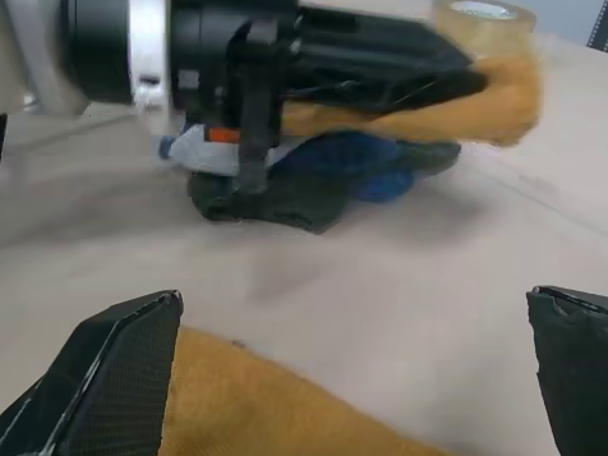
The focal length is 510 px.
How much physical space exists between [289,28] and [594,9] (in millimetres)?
857

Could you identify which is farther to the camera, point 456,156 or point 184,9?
point 456,156

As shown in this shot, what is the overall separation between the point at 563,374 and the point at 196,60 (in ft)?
0.426

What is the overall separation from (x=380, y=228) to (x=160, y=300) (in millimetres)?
183

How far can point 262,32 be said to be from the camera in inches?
6.00

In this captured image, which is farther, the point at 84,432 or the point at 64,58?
the point at 64,58

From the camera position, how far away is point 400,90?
168 millimetres

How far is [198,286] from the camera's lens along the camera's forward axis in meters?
0.217

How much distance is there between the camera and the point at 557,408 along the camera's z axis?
0.086 metres

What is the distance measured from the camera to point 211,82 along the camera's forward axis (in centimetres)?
15.9

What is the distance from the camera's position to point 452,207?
0.285 m

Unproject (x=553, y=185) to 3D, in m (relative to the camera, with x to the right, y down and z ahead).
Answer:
(0.158, -0.027, 0.317)

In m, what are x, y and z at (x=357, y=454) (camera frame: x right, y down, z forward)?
(0.016, 0.070, 0.151)

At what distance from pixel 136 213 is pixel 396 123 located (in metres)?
0.146

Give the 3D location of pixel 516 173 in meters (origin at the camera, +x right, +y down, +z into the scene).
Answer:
(0.138, -0.036, 0.327)

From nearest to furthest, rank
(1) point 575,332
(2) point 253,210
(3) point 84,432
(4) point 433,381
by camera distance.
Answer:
(3) point 84,432
(1) point 575,332
(4) point 433,381
(2) point 253,210

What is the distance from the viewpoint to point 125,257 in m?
0.229

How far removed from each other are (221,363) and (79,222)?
119 mm

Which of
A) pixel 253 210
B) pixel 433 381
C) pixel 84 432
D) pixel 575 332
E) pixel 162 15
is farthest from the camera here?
pixel 253 210

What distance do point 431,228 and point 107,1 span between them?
0.183 meters

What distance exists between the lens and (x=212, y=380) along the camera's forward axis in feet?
0.555

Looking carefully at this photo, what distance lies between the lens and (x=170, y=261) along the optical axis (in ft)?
0.753

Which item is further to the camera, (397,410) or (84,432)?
(397,410)
